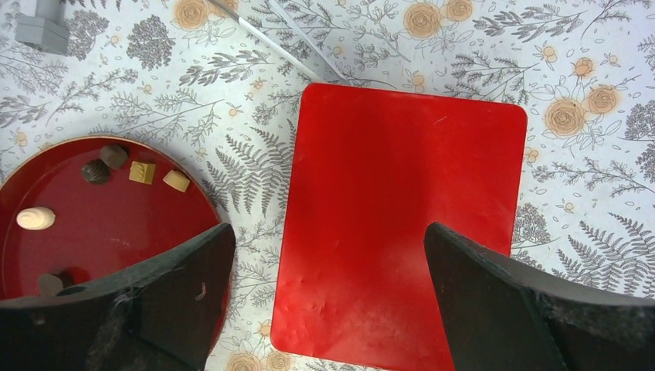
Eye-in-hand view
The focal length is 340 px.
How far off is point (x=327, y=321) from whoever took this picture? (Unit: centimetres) 29.8
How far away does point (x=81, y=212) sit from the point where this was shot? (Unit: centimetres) 38.9
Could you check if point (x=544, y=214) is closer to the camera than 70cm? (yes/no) yes
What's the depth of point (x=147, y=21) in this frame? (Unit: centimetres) 38.7
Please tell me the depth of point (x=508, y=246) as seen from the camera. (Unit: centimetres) 28.6
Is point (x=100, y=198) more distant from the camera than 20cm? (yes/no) yes
